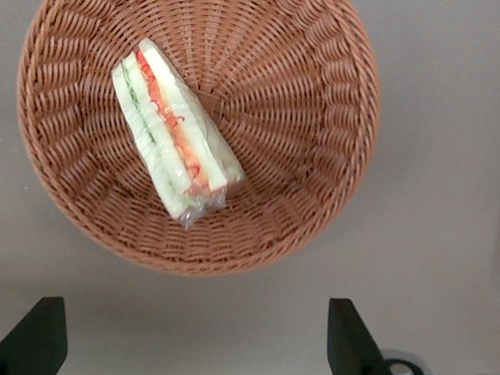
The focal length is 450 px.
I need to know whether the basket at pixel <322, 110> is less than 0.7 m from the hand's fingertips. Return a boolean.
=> True
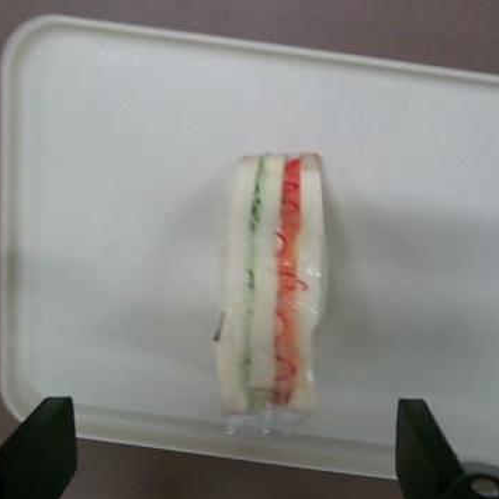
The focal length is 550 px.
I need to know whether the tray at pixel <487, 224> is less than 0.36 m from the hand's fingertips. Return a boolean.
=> True
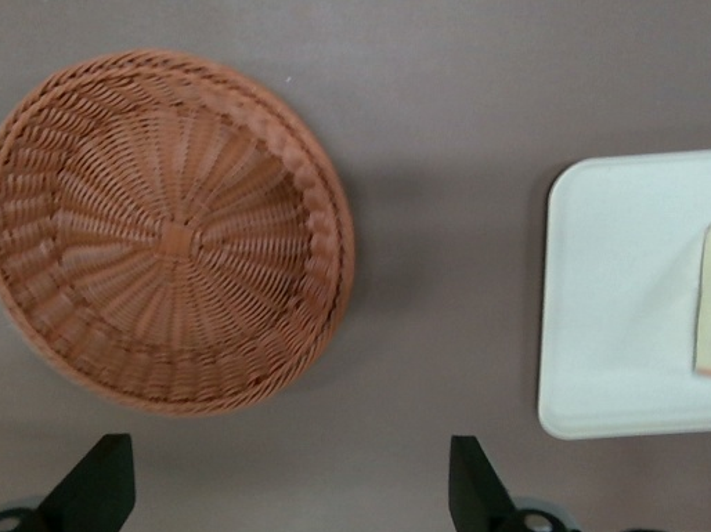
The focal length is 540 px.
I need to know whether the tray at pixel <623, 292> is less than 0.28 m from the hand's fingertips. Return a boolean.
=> False
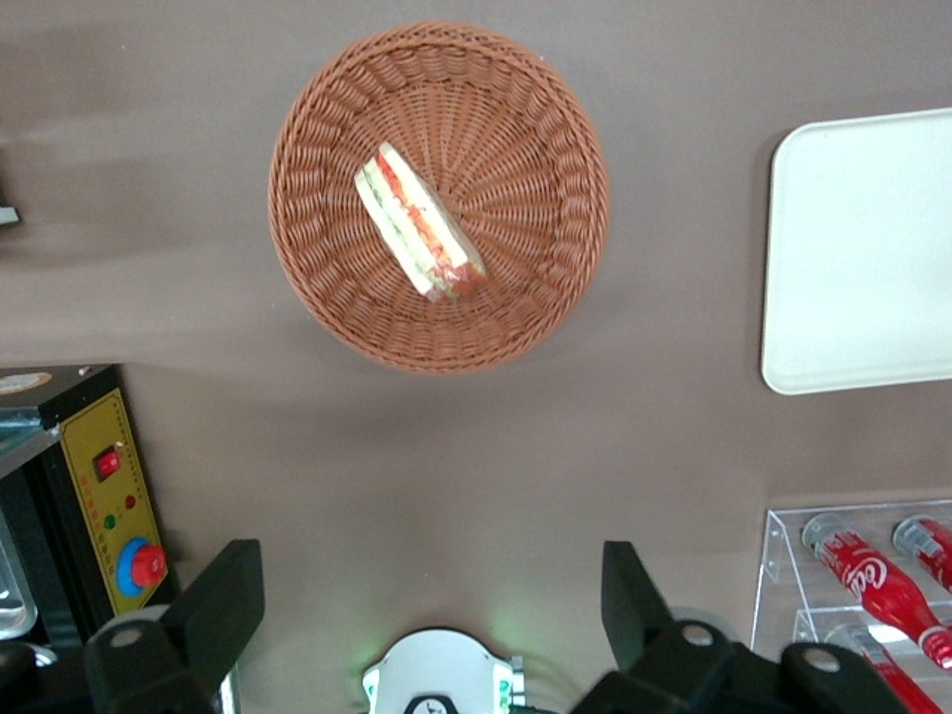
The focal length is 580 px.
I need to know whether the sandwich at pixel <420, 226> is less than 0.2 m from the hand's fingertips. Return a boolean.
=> False
